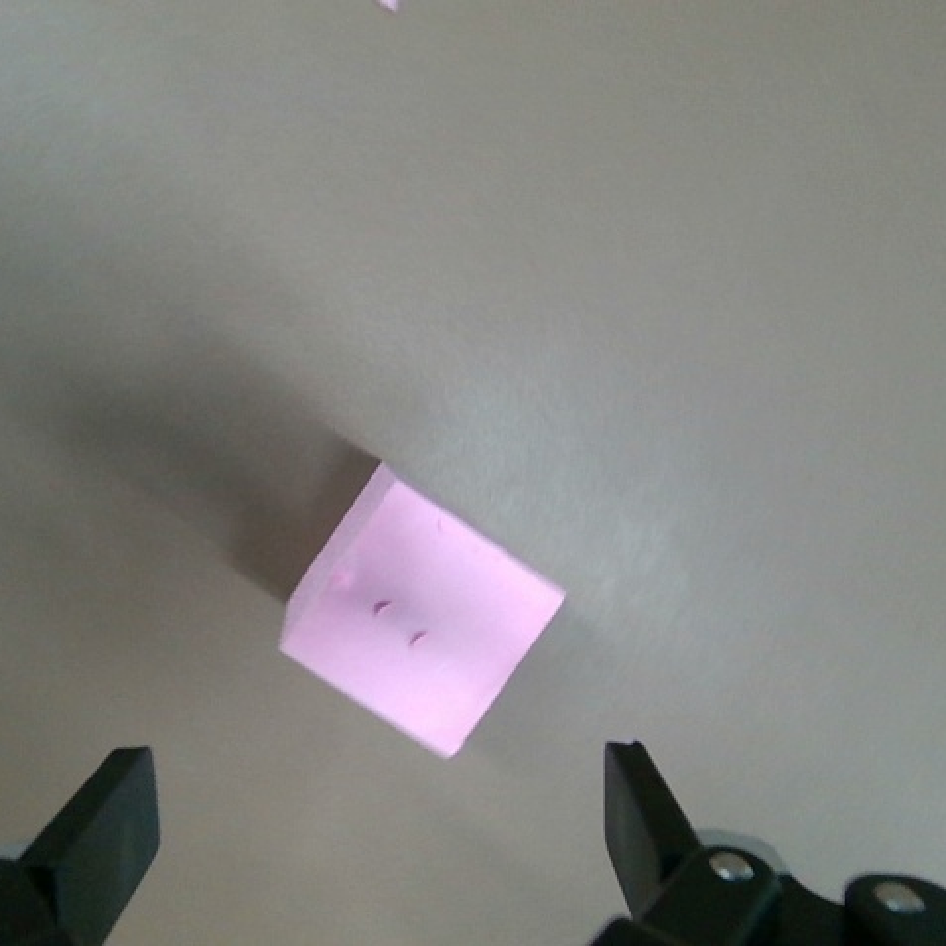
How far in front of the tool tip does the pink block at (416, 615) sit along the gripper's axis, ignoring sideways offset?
about 5.7 cm
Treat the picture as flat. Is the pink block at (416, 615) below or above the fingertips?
above
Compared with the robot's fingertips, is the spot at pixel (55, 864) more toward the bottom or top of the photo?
bottom
